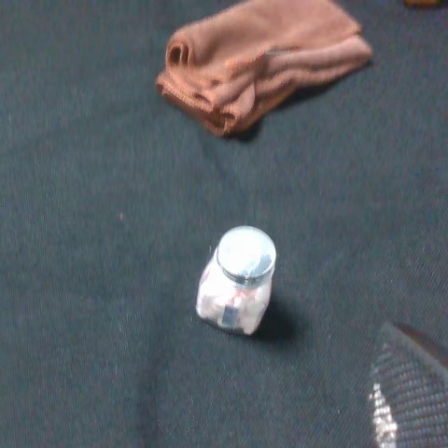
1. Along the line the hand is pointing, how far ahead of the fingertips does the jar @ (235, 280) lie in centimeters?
16.3
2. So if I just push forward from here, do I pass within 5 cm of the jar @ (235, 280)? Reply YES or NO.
NO
